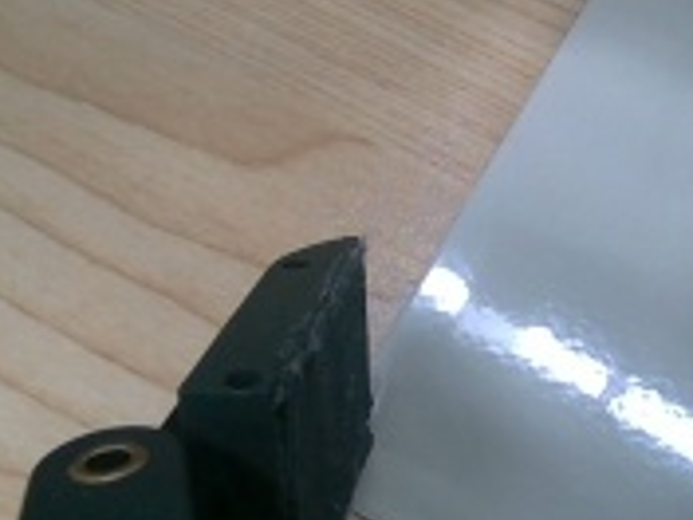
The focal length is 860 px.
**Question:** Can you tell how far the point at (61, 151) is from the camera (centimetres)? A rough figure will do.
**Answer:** approximately 14 centimetres

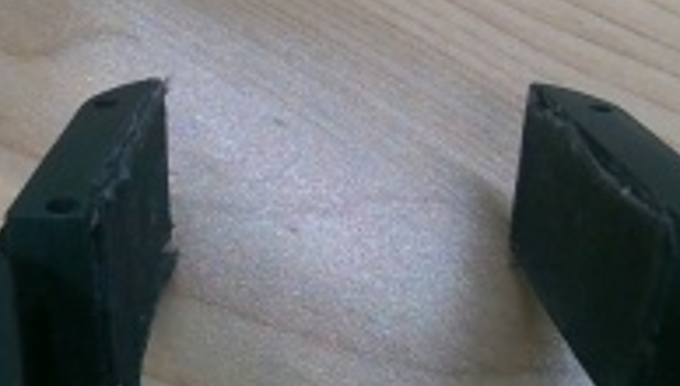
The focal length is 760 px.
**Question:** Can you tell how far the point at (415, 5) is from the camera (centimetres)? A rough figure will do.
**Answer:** approximately 13 centimetres

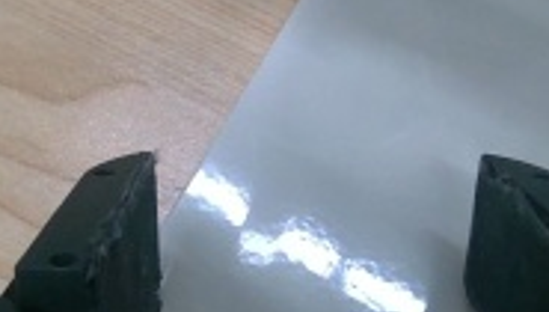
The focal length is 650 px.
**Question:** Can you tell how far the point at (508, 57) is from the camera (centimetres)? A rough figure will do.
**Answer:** approximately 14 centimetres

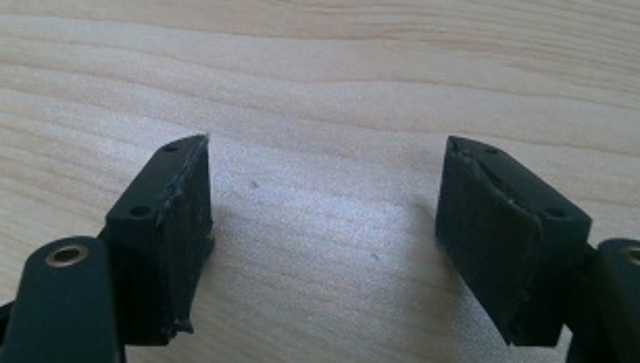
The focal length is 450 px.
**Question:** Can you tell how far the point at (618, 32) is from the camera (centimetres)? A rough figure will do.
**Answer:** approximately 14 centimetres

